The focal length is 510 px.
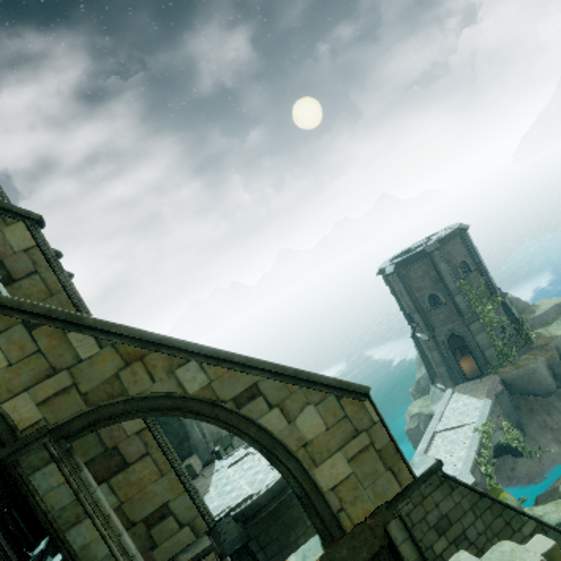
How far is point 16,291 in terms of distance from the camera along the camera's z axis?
13013 mm

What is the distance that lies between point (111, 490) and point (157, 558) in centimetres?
211

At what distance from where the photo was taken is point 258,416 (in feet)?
32.7

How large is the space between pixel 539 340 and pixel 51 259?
3198 centimetres

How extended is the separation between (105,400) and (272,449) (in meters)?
3.29

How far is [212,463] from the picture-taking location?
19.6m

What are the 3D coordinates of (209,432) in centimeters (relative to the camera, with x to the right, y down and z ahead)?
(-307, 687, 2273)

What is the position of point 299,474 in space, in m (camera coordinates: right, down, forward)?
(0.42, 3.94, 10.05)

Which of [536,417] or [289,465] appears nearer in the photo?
[289,465]

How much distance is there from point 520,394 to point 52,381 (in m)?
30.3

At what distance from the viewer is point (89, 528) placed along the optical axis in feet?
28.8

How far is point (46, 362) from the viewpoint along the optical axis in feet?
29.8

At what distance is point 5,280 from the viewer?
1299cm

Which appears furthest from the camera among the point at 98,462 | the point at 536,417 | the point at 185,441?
the point at 536,417

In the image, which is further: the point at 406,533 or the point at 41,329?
the point at 406,533

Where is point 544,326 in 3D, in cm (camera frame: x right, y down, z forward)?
(2030, 361, 3706)

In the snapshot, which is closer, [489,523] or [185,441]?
[489,523]

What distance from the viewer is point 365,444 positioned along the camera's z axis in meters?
10.5

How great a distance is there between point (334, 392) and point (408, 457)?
127 ft

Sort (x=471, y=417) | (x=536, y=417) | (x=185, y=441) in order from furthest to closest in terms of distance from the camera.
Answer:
(x=536, y=417) > (x=471, y=417) > (x=185, y=441)

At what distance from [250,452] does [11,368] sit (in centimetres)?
1127

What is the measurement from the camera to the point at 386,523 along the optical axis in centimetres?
1030

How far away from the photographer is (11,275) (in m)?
13.0
